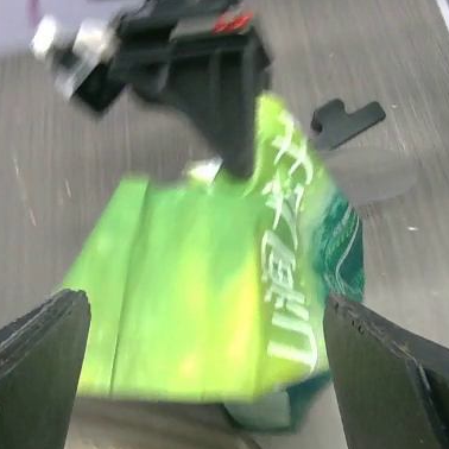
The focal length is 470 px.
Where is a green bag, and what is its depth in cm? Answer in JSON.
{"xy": [206, 273], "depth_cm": 25.1}
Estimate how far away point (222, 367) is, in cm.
22.7
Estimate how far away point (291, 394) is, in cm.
33.0
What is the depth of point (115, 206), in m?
0.271
